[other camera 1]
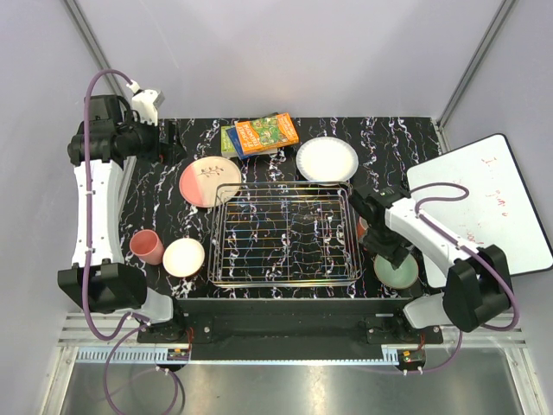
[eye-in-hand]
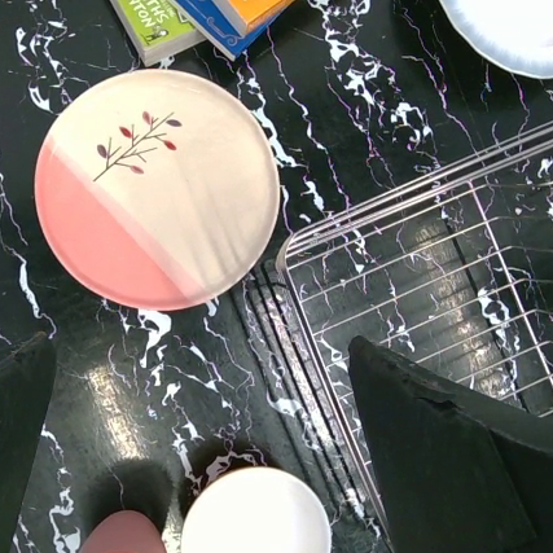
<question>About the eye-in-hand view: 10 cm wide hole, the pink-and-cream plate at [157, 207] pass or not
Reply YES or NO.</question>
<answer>NO.</answer>
